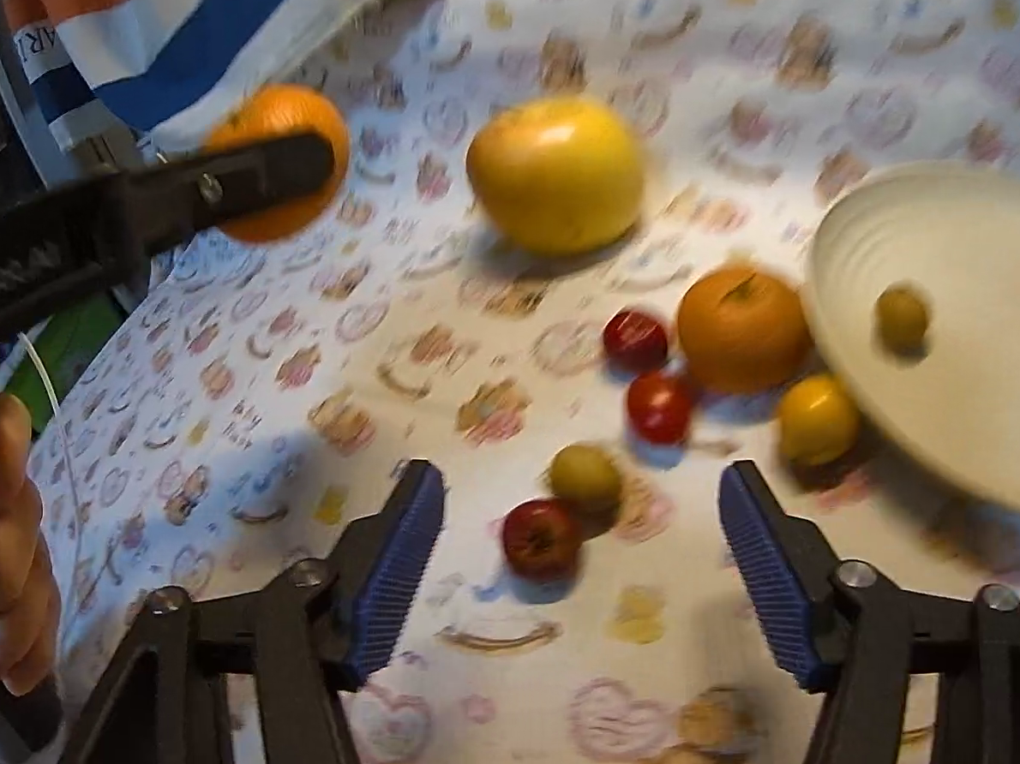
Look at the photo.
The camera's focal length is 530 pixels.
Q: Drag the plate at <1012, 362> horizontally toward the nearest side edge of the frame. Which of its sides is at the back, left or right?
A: left
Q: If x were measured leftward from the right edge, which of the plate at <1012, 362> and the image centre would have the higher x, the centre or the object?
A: the centre
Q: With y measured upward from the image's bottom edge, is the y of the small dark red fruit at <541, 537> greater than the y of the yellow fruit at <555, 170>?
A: no
